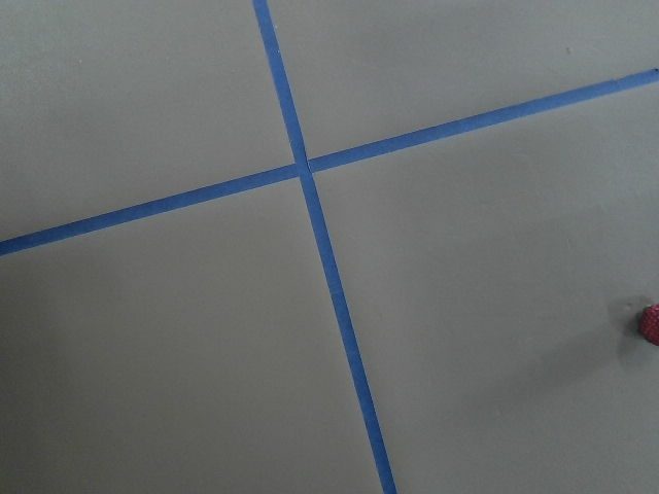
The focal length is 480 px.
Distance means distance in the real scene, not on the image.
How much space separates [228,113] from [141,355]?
0.610 feet

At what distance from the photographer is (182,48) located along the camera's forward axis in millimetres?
339

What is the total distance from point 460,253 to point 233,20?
0.233 meters

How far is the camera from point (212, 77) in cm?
34.0

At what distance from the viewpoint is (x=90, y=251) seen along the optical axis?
0.345m

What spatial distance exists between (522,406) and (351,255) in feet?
0.555

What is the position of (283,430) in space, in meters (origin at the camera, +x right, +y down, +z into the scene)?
(-0.034, 0.133, 0.353)

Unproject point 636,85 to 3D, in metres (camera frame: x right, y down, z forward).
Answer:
(0.221, -0.118, 0.344)

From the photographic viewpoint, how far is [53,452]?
1.154ft

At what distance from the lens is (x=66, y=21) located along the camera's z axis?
0.337m

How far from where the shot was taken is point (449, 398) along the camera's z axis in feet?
1.159

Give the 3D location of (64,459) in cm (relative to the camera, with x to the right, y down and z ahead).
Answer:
(-19.6, 15.5, 35.2)

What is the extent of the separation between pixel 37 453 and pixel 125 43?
1.001 ft

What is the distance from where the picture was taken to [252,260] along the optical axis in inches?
13.64

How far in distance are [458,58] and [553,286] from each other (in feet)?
0.587

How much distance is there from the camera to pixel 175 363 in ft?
1.146

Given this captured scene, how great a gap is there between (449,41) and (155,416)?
0.344m

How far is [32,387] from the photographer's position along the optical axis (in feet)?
1.146
